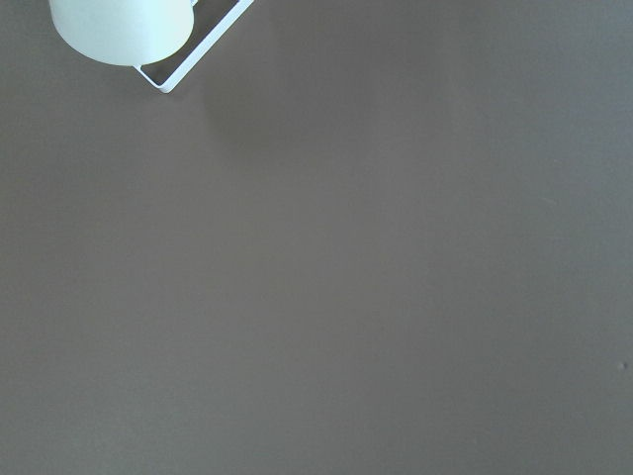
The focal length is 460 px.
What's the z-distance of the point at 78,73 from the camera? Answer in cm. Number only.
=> 34.4
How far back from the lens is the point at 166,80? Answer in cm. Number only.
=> 34.2
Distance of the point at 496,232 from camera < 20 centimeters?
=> no
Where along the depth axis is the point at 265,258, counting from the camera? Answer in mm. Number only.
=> 344
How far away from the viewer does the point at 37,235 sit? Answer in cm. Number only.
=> 34.9
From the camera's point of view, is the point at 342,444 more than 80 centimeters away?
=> no
